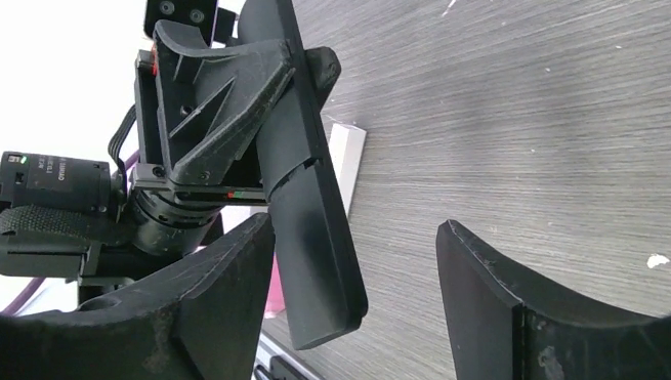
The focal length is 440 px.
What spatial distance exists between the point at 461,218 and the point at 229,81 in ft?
0.712

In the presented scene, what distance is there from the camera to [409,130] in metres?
0.393

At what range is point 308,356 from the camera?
0.540 m

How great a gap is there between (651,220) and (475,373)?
0.186m

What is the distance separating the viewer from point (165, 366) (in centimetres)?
7.0

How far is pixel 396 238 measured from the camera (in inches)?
15.91

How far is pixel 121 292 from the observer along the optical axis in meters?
0.089

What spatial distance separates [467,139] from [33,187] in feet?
0.920

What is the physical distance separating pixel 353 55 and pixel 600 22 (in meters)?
0.268

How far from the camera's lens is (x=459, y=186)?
1.115 feet

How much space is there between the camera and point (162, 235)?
0.919 feet

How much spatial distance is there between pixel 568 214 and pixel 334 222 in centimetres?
18.4

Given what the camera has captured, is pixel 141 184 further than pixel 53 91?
No

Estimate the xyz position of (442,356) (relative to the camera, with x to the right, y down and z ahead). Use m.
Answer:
(0.086, 0.133, 0.351)

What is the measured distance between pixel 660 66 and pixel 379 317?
0.304 m

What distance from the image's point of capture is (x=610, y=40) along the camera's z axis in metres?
0.243

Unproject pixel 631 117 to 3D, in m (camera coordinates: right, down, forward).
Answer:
(0.163, -0.040, 0.232)

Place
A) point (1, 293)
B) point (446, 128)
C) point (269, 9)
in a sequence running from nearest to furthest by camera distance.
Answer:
1. point (269, 9)
2. point (446, 128)
3. point (1, 293)

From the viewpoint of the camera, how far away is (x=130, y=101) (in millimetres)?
696

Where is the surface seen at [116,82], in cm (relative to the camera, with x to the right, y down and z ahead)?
(-33.0, -16.3, 68.4)

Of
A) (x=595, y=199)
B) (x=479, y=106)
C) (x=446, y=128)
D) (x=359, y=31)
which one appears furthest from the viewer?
(x=359, y=31)

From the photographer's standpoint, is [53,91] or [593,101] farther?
[53,91]

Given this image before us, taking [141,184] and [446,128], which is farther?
[446,128]
